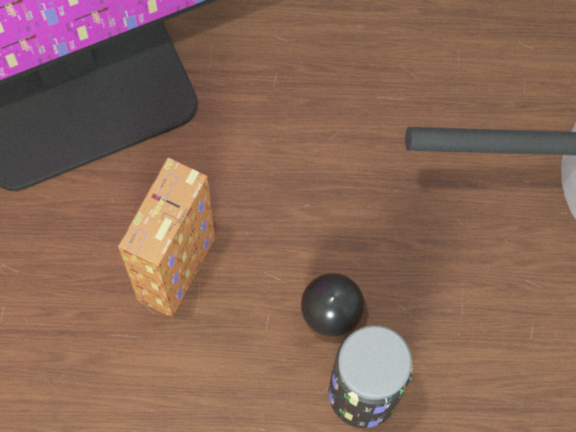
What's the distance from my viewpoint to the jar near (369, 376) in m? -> 1.13
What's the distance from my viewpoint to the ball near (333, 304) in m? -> 1.24
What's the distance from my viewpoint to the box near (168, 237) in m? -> 1.13
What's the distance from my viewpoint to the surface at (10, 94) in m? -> 1.35
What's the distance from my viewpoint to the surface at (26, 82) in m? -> 1.36
